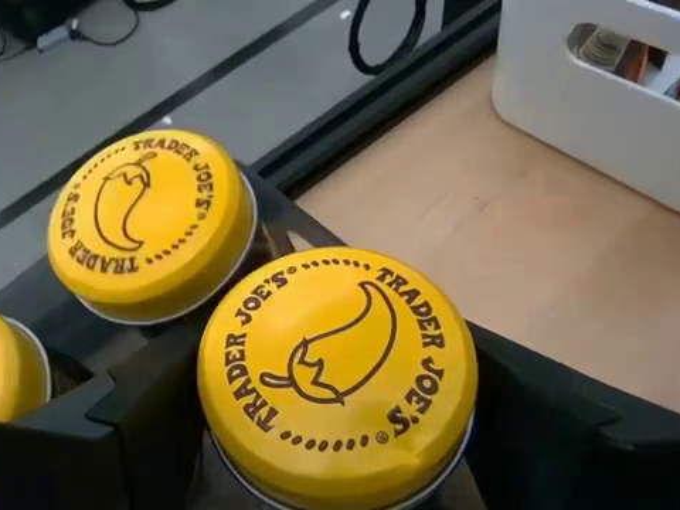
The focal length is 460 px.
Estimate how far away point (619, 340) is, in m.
0.173
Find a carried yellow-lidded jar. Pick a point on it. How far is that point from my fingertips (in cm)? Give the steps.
Where the fingertips would meet: at (321, 340), depth ≈ 11.0 cm
Carried yellow-lidded jar: at (339, 354), depth ≈ 7.5 cm
Forward = object depth - fingertip depth = 7.5 - 11.0 = -3.5 cm
Right of the fingertips ≈ 0.0 cm
Down from the fingertips ≈ -0.4 cm
Straight-line distance = √(forward² + right² + down²) = √((-3.5)² + 0.0² + (-0.4)²) = 3.5 cm
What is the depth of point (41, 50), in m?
1.819
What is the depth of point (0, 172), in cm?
154.9
